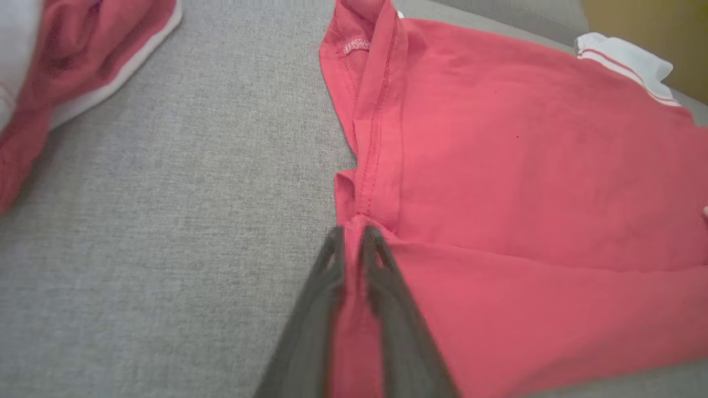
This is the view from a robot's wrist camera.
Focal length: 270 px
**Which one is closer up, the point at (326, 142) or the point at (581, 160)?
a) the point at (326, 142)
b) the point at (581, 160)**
a

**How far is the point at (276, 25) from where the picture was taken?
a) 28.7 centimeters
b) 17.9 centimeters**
b

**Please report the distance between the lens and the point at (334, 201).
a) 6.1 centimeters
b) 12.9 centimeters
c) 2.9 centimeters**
b

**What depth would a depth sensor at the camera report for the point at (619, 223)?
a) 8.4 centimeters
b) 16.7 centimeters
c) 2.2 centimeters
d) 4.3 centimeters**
b

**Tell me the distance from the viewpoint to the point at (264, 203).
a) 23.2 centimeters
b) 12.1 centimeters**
b

